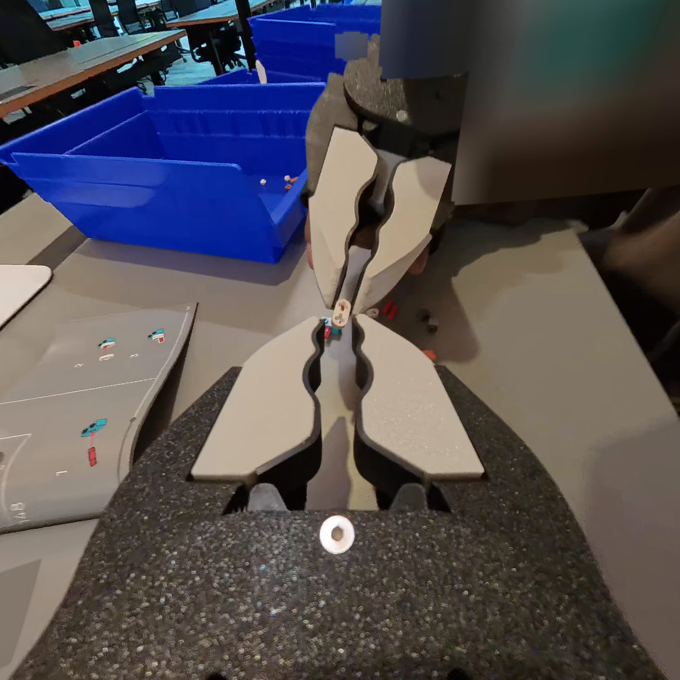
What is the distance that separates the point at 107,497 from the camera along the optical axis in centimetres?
16.2

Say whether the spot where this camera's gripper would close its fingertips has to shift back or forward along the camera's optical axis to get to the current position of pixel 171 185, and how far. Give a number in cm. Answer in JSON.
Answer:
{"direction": "forward", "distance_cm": 10.2}

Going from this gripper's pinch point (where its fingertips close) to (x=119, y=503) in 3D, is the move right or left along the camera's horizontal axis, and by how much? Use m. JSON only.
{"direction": "left", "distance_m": 0.044}

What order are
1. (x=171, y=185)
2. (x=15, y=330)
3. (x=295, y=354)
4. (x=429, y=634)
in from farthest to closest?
(x=15, y=330) > (x=171, y=185) > (x=295, y=354) > (x=429, y=634)

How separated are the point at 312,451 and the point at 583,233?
1.278ft

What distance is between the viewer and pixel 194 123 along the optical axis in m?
0.397

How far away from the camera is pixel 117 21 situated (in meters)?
4.108

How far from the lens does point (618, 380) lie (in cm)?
19.6

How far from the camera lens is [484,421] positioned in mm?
76

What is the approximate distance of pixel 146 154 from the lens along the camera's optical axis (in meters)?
0.414

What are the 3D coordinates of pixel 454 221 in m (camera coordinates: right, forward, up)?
(0.129, 0.320, 0.133)

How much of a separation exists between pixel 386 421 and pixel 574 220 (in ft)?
1.188

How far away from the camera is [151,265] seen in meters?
0.321

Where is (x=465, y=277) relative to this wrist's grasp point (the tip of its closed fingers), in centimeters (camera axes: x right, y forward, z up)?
(11.9, 12.4, 4.9)

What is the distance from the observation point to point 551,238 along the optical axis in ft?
0.952

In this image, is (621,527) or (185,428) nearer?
(185,428)

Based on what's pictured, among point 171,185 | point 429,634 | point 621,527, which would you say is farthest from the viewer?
point 171,185

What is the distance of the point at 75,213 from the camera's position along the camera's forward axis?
1.065ft

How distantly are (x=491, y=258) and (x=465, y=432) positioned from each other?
0.261 m

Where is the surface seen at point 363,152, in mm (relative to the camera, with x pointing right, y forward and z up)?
(12, 148, 97)

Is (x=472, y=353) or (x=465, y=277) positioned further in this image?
(x=465, y=277)

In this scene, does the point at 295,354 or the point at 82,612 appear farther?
the point at 295,354

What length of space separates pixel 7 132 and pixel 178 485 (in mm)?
2198

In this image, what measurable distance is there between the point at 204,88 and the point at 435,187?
1.288 ft

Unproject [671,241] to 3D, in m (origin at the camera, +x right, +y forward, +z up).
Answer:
(0.234, 0.202, 0.070)

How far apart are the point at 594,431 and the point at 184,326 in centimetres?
31.7

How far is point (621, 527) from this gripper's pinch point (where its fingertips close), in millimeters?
183
